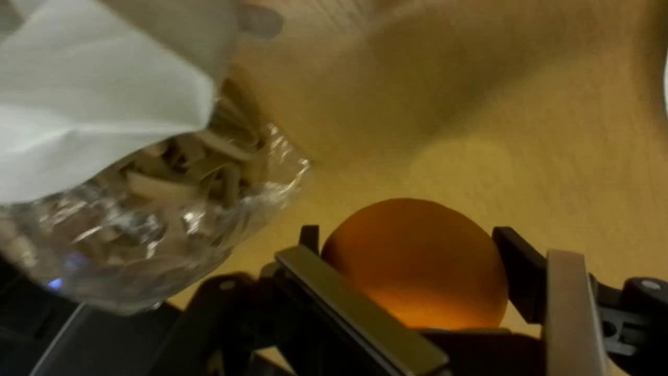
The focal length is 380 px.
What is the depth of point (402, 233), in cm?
13.1
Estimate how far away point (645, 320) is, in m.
0.111
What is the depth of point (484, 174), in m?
0.248
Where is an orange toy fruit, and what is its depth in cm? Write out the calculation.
Pixel: (414, 254)
Edge pixels: (358, 211), (500, 320)
Apparent size = √((500 - 358)² + (320 - 211)²) = 179 px
Physical size ≈ 6.1 cm
Depth = focal length · physical size / apparent size = 380 · 6.1 / 179 = 12.9 cm
